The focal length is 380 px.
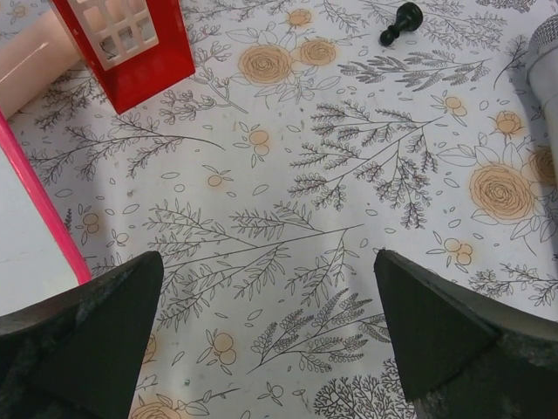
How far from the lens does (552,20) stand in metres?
0.252

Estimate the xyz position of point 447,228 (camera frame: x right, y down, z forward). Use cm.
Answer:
(10.0, 1.1, 22.6)

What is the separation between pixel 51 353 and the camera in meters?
0.074

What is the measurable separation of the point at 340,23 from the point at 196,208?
0.619 ft

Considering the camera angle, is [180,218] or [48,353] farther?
[180,218]

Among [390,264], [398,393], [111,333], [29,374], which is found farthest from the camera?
[398,393]

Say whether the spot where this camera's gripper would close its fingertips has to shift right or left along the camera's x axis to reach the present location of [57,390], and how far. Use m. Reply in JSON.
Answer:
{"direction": "left", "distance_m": 0.042}

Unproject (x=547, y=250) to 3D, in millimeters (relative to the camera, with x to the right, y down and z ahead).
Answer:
(156, 24, 221)

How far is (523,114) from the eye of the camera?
0.862 feet

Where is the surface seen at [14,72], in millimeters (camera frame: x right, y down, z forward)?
(-171, -88, 238)

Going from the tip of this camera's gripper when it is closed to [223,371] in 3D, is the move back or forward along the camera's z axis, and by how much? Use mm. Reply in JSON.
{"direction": "forward", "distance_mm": 41}

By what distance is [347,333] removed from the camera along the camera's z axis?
0.199 metres

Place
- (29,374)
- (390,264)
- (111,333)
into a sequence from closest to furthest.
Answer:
(29,374), (111,333), (390,264)

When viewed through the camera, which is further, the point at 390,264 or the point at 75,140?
the point at 75,140

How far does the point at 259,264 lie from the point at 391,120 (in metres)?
0.134

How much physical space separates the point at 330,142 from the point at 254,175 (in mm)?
56

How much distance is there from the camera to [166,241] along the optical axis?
0.718 feet

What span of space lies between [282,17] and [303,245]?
0.190 metres

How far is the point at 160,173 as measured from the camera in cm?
23.8

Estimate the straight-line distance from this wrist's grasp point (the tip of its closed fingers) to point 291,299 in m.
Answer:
0.066

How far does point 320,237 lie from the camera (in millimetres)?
222

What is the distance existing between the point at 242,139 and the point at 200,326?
0.399 feet

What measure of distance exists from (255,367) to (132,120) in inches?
7.00

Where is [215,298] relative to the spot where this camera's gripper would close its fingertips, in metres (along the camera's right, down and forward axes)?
(-0.030, 0.029, 0.056)

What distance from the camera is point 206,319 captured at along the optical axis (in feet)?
0.659

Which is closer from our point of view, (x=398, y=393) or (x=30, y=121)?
(x=398, y=393)

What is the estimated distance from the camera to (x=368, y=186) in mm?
237
